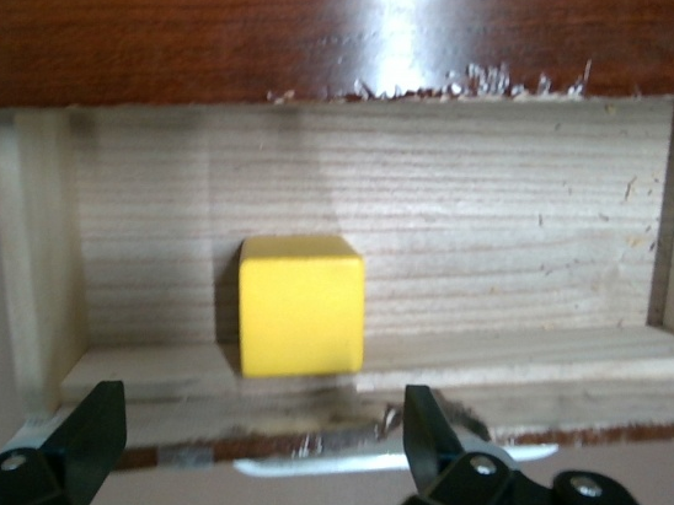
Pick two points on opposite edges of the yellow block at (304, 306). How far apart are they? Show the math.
Physical span ~ 4.8 cm
Endpoints: (240, 306), (363, 306)
Span in pixels = 363 - 240 = 123 px
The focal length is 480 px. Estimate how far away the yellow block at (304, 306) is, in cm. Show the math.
Depth = focal length * physical span / span in pixels = 480 * 4.8 / 123 = 18.7 cm
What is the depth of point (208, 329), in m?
0.232
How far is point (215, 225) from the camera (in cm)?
22.4
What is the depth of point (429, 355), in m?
0.220
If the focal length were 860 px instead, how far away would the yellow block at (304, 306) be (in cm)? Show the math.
Depth = focal length * physical span / span in pixels = 860 * 4.8 / 123 = 33.6 cm
